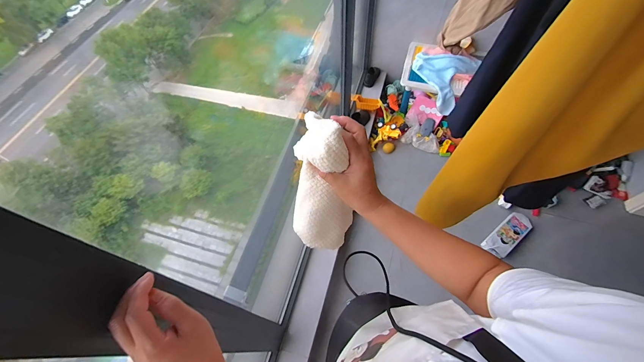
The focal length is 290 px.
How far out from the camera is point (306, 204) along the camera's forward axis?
0.460 m

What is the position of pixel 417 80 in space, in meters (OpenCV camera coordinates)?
(0.568, -0.600, 1.714)

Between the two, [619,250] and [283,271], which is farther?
[619,250]

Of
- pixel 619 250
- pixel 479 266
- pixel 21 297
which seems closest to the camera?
pixel 21 297

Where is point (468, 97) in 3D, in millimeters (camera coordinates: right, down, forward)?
(461, -264, 907)

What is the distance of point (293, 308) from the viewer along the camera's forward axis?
129.9cm

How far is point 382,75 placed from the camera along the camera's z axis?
202.5cm

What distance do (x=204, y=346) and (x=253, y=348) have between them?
0.962 m

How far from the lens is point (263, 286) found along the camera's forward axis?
130.7 centimetres

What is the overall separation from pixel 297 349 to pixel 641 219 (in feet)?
6.254

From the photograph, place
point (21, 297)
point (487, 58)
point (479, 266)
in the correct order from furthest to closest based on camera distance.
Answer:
point (487, 58) → point (479, 266) → point (21, 297)

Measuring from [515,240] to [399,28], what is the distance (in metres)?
1.379

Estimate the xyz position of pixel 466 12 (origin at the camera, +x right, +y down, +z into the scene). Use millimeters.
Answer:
(378, -441, 753)

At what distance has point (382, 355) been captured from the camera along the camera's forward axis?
332 mm

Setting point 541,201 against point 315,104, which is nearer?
point 541,201

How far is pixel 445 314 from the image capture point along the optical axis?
32.9 centimetres

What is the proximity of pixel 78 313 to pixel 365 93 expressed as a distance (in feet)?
6.519

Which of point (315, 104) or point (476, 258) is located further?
point (315, 104)

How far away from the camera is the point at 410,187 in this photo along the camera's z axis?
182.5 centimetres

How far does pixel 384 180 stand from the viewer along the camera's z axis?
1841 millimetres

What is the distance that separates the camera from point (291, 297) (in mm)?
1314

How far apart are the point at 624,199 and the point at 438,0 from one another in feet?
4.883

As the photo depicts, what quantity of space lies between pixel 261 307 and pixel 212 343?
101.6cm
